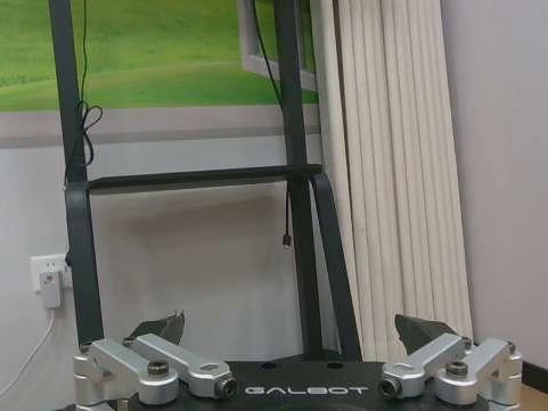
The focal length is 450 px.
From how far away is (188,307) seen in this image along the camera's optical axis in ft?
3.759

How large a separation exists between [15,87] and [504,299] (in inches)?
51.80

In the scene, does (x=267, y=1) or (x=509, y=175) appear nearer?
(x=509, y=175)

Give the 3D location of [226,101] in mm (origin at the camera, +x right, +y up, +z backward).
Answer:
(-126, 272, -1180)

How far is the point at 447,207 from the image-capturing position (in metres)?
1.219

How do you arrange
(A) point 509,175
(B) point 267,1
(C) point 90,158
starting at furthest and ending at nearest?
(B) point 267,1 → (A) point 509,175 → (C) point 90,158

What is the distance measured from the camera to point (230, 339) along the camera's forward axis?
118.2 centimetres

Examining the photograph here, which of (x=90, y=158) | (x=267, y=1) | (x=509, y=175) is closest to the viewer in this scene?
(x=90, y=158)

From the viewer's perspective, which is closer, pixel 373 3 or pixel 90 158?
pixel 90 158

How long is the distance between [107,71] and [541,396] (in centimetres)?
131.0

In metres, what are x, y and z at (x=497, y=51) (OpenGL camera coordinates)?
(0.555, 0.382, -1.117)

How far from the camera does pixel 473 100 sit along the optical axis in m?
1.194

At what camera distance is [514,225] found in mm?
1112

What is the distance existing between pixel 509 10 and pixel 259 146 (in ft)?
2.263

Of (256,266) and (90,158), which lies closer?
(90,158)

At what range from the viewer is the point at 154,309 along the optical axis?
111.6 cm

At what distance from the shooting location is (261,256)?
1212 millimetres

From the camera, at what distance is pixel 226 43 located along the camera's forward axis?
1.181m

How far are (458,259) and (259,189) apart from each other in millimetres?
584

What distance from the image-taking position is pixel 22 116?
1.023m

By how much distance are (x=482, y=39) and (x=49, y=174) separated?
1126 millimetres

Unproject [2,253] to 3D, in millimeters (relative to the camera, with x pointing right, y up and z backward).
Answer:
(-625, -111, -1008)

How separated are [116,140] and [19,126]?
0.215 metres
